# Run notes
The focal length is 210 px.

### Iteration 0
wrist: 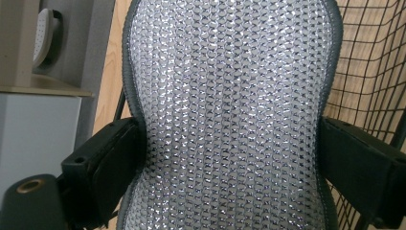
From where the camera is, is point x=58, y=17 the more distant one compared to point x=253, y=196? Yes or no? Yes.
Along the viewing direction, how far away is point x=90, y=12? That's 127.9 centimetres.
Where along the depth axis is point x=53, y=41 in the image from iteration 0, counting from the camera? Around 149.4 centimetres.
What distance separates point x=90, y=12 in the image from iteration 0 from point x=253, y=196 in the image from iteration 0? That's roughly 155.2 centimetres.

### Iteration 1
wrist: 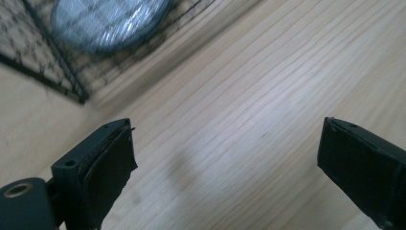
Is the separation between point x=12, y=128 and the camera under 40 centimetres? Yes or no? Yes.
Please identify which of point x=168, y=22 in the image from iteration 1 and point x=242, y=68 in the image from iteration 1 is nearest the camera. Point x=242, y=68 in the image from iteration 1 is closer.
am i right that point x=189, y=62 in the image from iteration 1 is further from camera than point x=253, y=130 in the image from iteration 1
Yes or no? Yes.
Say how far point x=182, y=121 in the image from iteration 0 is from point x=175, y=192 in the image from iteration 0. Close to 2.8 centimetres.
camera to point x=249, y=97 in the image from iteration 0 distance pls About 7.8 centimetres from the camera.
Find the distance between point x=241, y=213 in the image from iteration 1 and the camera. Looks like 11.7 centimetres.
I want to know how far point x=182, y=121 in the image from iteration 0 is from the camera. The depth is 7.9 centimetres.
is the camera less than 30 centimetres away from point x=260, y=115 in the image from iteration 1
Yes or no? Yes.
